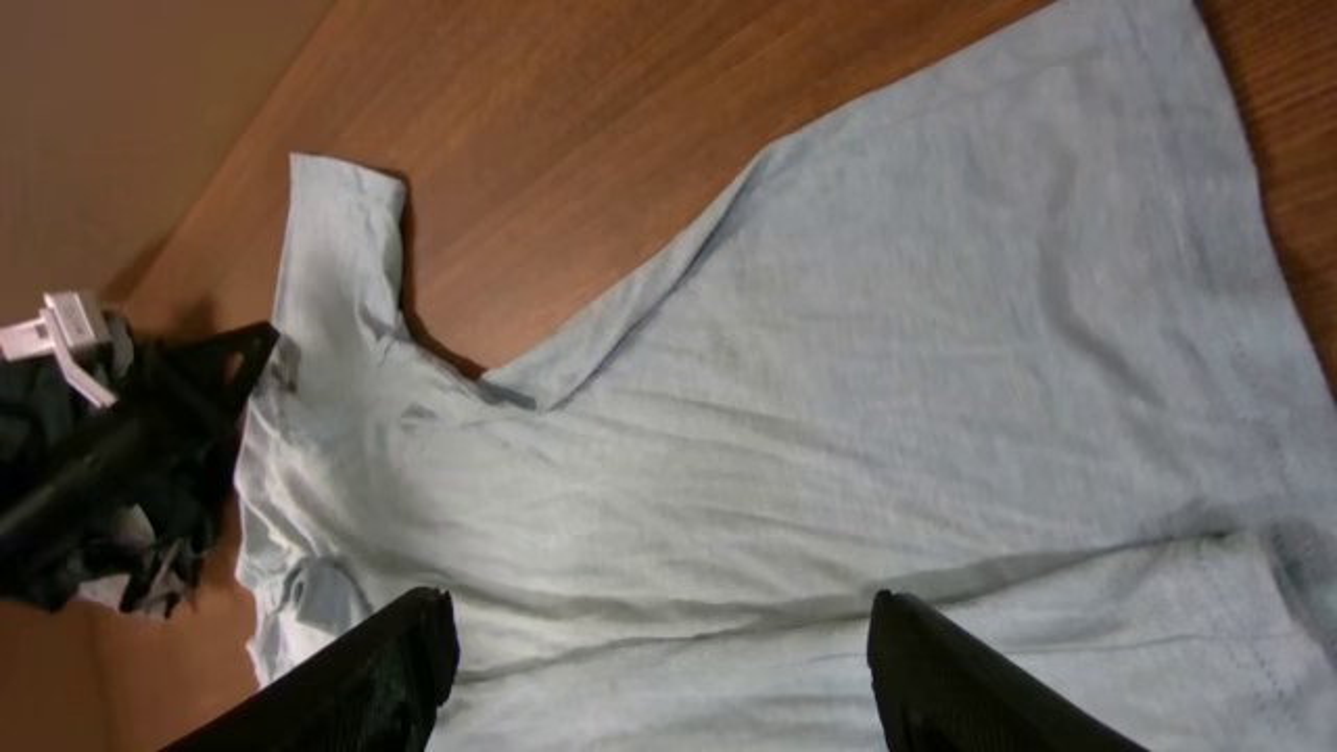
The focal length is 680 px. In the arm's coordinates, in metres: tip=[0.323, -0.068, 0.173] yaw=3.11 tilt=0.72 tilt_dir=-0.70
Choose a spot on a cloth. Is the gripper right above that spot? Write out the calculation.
Cloth: at (945, 385)
Where the gripper would land: (949, 470)
Error right in the image ≈ -0.002 m
Error up in the image ≈ 0.031 m
Image right, in the arm's axes = (cos(yaw), sin(yaw)) = (cos(3.11), sin(3.11)) = (-1.000, 0.032)
Image up, in the arm's axes = (-sin(yaw), cos(yaw)) = (-0.032, -1.000)
Move = error right × image right + error up × image up = -0.002 × (-1.000, 0.032) + 0.031 × (-0.032, -1.000) = (0.001, -0.031) m
Target = tip + move = (0.323, -0.068) + (0.001, -0.031) = (0.324, -0.099) m
Length of the move = √(0.001² + (-0.031)²) = 0.031 m
Lined up (within 0.02 m)? 0.031 ≥ 0.02, so no
